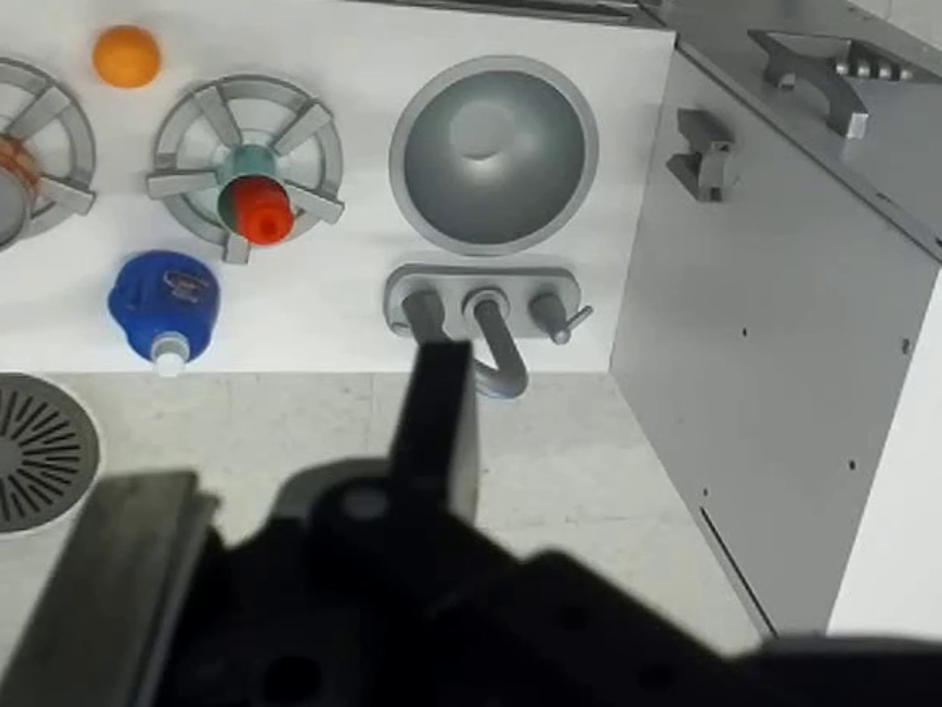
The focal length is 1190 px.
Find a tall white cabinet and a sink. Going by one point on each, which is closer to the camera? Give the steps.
Tall white cabinet: pixel (762, 321), depth ≈ 75.3 cm
Sink: pixel (495, 158), depth ≈ 92.4 cm
Comparison: 75.3 < 92.4
Answer: tall white cabinet
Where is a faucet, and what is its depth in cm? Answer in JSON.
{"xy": [498, 342], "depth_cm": 88.8}
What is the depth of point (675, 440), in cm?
87.2
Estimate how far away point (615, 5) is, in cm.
94.8
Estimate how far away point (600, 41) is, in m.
0.899
